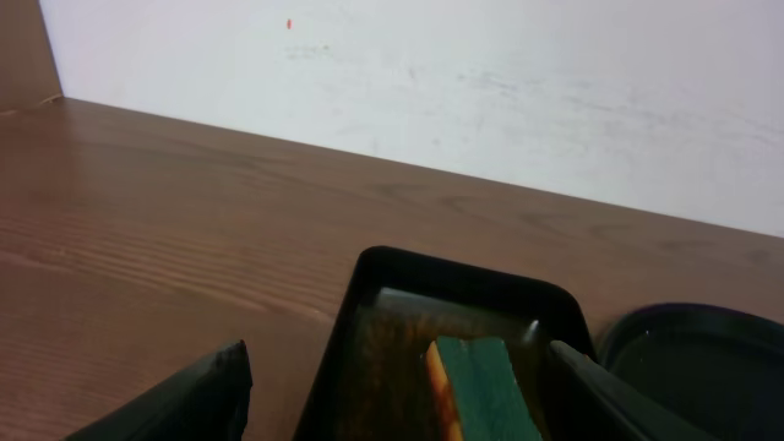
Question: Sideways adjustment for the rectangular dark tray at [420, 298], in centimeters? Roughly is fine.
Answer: The side-to-side move that centers the gripper on the rectangular dark tray at [420, 298] is 2 cm to the right.

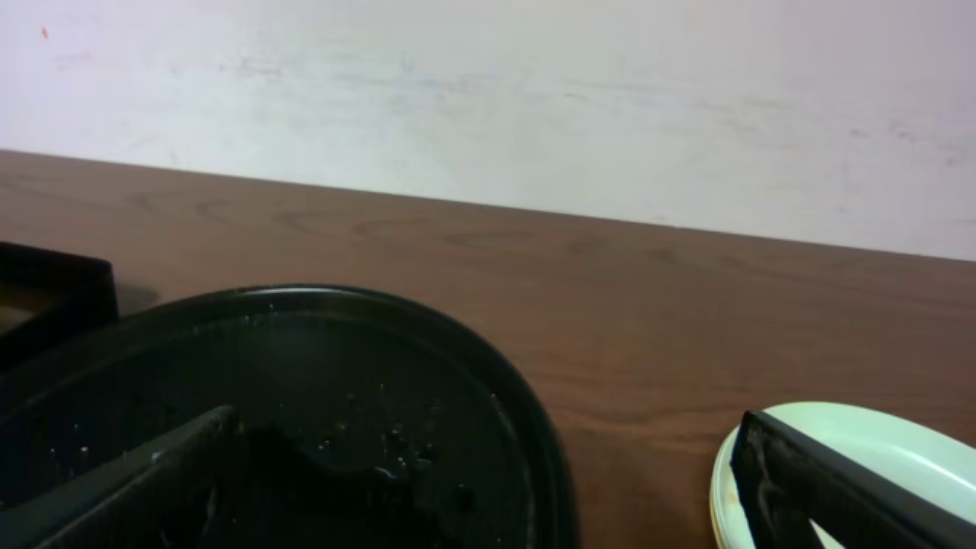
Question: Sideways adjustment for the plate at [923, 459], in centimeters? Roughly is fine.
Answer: The side-to-side move that centers the gripper on the plate at [923, 459] is 25 cm to the right.

